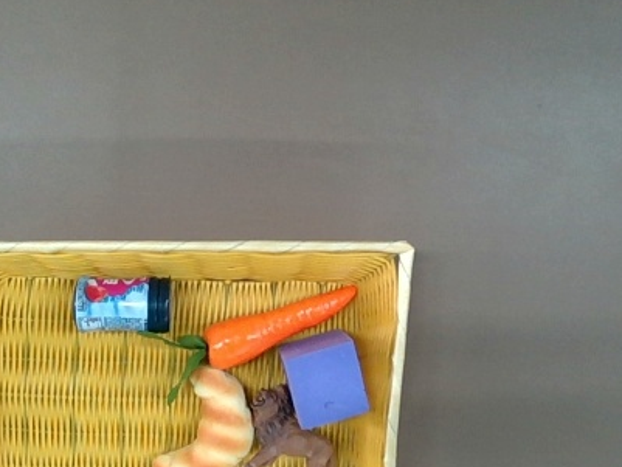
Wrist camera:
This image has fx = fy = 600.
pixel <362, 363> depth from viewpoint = 53 centimetres
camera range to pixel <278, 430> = 52 centimetres
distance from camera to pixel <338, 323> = 55 centimetres
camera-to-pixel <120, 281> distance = 49 centimetres
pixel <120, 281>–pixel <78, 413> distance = 14 centimetres
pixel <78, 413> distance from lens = 52 centimetres
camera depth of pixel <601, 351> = 59 centimetres
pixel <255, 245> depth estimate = 47 centimetres
